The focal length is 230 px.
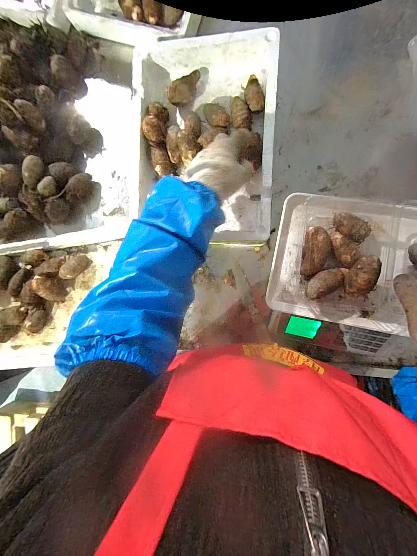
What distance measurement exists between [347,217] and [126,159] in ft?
1.609

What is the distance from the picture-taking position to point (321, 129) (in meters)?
0.467

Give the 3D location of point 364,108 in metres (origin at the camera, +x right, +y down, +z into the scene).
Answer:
(0.307, -0.334, 0.450)

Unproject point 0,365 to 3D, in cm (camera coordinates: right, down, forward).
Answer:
(-52.5, 22.0, 57.7)

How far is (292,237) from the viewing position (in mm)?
410

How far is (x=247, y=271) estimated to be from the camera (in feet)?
1.654

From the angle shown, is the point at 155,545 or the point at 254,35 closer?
the point at 155,545

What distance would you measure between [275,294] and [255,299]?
86mm

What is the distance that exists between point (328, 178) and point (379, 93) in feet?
0.590

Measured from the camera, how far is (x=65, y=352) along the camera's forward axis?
0.235m

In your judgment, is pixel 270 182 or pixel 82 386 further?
pixel 270 182

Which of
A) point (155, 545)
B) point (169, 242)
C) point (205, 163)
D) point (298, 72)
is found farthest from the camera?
point (298, 72)

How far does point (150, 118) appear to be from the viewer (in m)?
0.434

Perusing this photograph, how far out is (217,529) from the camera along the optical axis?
132 millimetres

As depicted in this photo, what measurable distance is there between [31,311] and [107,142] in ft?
1.461

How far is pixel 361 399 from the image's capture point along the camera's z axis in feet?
0.835

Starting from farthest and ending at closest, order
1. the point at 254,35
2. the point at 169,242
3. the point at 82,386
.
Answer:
the point at 254,35 > the point at 169,242 > the point at 82,386

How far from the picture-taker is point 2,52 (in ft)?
1.544

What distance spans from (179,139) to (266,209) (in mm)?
220

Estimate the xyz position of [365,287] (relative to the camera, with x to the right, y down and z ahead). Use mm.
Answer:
(234, 14, 340)

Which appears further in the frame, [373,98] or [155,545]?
[373,98]

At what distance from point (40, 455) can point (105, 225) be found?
0.499 metres

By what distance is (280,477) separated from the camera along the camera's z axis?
0.154 meters
